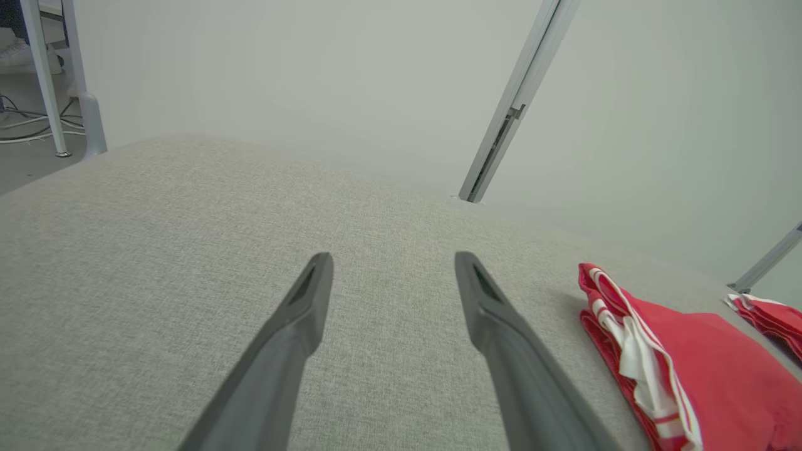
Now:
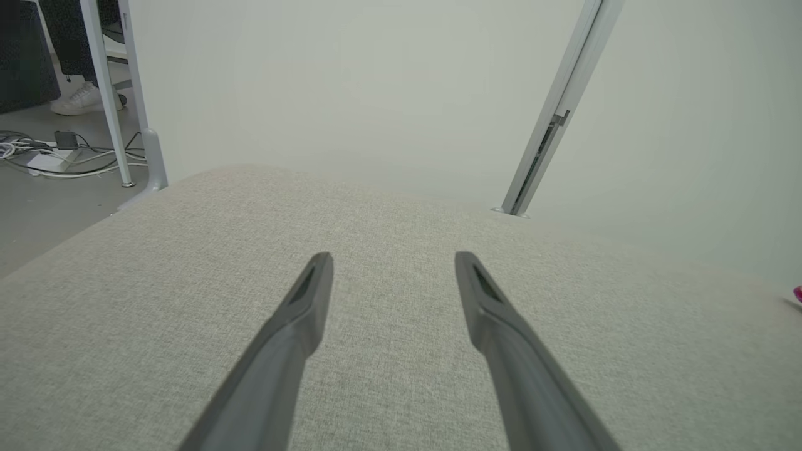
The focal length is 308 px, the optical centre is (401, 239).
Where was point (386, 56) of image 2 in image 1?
[349, 35]
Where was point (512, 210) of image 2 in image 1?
[469, 197]
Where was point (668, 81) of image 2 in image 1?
[614, 84]
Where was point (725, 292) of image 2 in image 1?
[649, 277]
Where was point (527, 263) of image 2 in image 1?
[474, 243]
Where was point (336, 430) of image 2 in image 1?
hidden
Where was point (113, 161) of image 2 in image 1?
[45, 128]
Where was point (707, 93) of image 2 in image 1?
[648, 97]
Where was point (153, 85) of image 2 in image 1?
[93, 45]
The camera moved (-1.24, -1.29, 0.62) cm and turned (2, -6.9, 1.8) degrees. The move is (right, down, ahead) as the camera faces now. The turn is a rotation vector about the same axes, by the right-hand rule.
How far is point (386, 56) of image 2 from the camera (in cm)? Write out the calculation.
Same point in image 1: (349, 35)
Lens distortion: small
With the camera's turn undone = (349, 35) rotated by (-2, 6.9, -1.8) degrees = (381, 54)
Parallax in x = 381 - 386 = -5 px, too small to triangulate
Depth ≈ 66.8 cm
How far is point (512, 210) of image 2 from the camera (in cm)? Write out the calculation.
Same point in image 1: (469, 197)
Lens distortion: small
With the camera's turn undone = (469, 197) rotated by (-2, 6.9, -1.8) degrees = (508, 204)
Parallax in y = 204 - 210 = -6 px, too small to triangulate
Depth ≈ 83.3 cm
